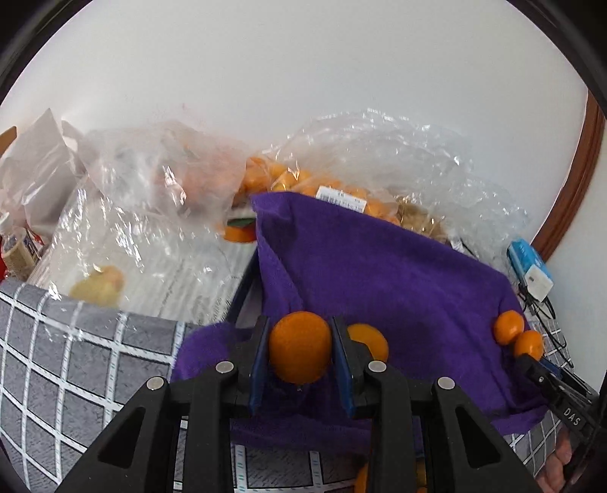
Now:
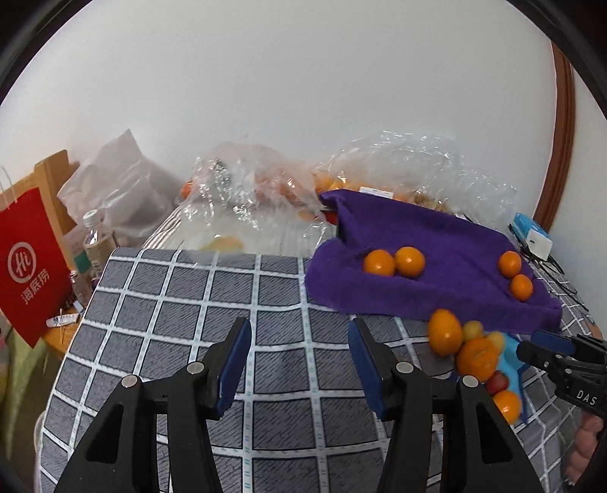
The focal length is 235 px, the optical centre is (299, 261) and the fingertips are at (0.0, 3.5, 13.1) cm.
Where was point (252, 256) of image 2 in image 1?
[116, 317]
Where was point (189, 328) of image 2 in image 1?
[51, 414]
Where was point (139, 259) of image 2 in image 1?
[16, 301]
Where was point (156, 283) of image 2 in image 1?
[26, 342]
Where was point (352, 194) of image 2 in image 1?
[301, 201]
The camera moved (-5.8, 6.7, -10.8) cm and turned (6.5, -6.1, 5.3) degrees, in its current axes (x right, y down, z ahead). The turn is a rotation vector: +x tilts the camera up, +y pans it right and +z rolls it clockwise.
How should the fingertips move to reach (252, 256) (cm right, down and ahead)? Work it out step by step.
Same point in image 1: (116, 317)
Lens distortion: too large to triangulate
Depth ~ 23.5 cm
Right of the camera = (x - centre x) * depth / focal length = (252 - 299) * 23.5 / 235 = -4.7 cm
Down from the camera = (y - centre y) * depth / focal length = (256 - 261) * 23.5 / 235 = -0.5 cm
From the fingertips = (right, down, depth) - fingertips = (-4.7, -0.5, 23.5) - (0.0, 3.5, 13.1) = (-4.7, -4.0, 10.4) cm
Would the fingertips close on that exact spot? no
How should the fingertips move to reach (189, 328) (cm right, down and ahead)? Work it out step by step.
Same point in image 1: (51, 414)
Lens distortion: too large to triangulate
Depth ~ 16.7 cm
Right of the camera ~ -8.7 cm
Down from the camera ~ 5.3 cm
From the fingertips = (right, down, depth) - fingertips = (-8.7, 5.3, 16.7) - (0.0, 3.5, 13.1) = (-8.7, 1.8, 3.6) cm
Would the fingertips close on that exact spot? no
